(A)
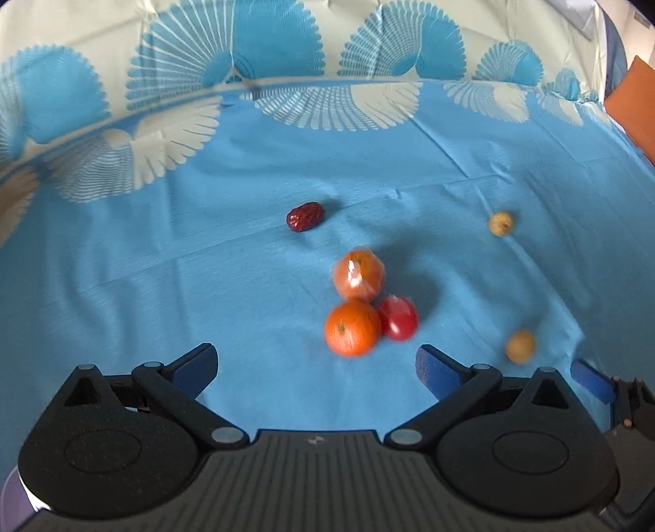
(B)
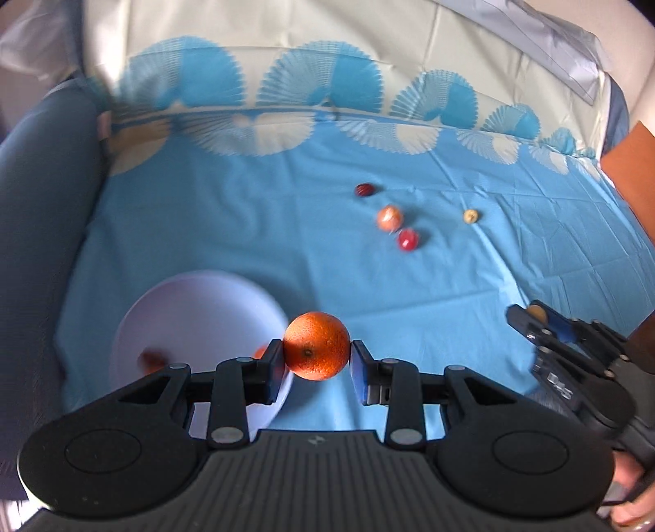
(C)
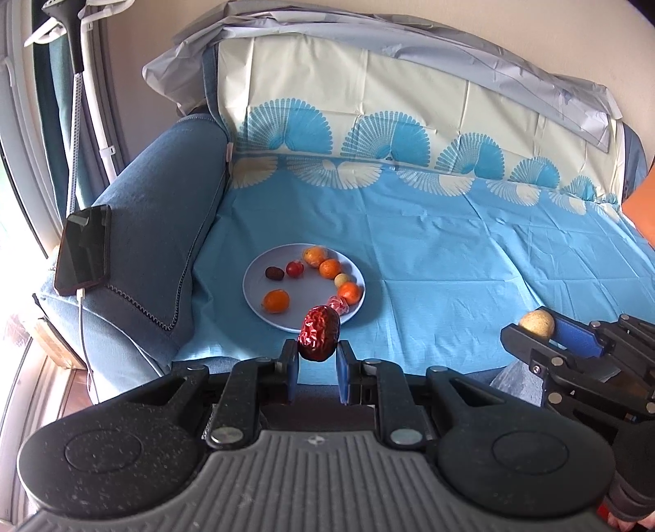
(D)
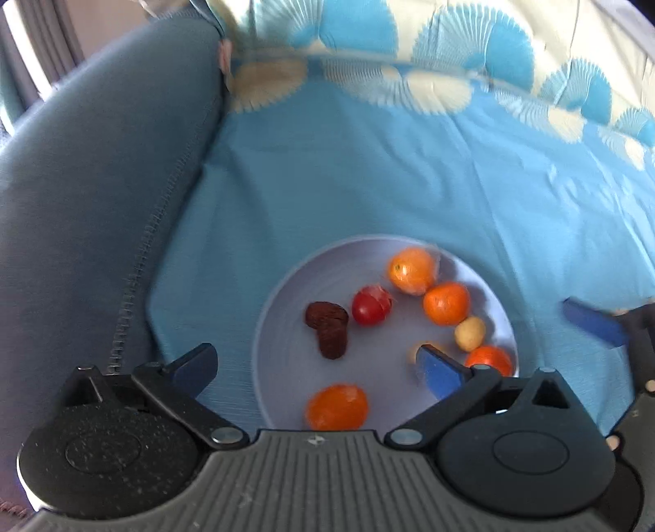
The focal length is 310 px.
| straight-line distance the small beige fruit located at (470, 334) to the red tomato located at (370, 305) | 3.2 inches |
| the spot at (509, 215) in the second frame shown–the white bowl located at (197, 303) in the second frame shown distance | 22.7 inches |
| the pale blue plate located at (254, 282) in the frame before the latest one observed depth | 19.3 inches |
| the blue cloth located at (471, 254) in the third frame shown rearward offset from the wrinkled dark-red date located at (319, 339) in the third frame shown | 18.3 inches |
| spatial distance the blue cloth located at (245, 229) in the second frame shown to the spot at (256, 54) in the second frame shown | 13.9 inches |
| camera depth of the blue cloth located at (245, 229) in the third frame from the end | 16.3 inches |
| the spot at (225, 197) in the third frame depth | 28.2 inches |
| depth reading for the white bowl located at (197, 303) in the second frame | 12.8 inches |
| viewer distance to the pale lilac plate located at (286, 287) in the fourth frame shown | 8.7 inches |
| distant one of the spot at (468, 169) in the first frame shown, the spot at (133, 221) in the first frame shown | the spot at (468, 169) in the first frame shown |
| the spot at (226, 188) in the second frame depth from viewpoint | 17.8 inches |
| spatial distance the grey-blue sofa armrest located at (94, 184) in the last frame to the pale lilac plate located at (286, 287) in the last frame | 6.6 inches |
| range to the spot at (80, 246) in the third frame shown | 11.8 inches |
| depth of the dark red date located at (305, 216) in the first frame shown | 9.7 inches |
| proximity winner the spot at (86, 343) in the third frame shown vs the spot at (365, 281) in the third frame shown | the spot at (86, 343) in the third frame shown |
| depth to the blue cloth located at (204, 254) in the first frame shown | 9.4 inches |
